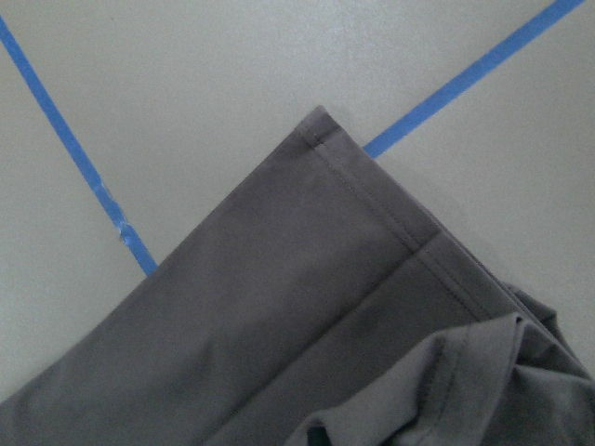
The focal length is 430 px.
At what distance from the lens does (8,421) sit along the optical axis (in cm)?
28.4

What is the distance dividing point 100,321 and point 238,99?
0.17 metres

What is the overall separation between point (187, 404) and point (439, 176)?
0.655ft

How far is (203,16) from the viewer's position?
11.13 inches

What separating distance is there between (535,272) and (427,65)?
5.08 inches

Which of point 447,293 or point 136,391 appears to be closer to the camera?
point 447,293

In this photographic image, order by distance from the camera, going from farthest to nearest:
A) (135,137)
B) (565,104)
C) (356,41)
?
(135,137)
(356,41)
(565,104)

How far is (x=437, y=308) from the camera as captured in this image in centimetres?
23.1

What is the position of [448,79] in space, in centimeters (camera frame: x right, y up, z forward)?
(8.5, 8.1, 24.3)

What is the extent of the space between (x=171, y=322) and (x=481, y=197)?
0.20 meters

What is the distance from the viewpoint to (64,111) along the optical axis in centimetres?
29.9

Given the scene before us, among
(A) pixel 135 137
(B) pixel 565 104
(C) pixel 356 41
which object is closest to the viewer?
(B) pixel 565 104

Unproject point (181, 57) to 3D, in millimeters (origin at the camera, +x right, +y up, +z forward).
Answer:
(-77, 109, 283)

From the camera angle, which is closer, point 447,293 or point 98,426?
point 447,293

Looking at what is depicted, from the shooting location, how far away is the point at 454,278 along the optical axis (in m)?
0.23

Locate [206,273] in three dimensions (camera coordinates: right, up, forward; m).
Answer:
(-0.056, -0.032, 0.264)

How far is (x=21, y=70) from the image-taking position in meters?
0.31

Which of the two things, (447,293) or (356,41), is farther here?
(356,41)

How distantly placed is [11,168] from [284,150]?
20.1cm

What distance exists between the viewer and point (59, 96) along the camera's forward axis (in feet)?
0.99

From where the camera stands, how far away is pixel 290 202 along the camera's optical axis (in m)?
0.26

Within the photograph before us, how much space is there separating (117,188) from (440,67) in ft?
0.70

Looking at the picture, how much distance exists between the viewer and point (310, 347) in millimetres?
244
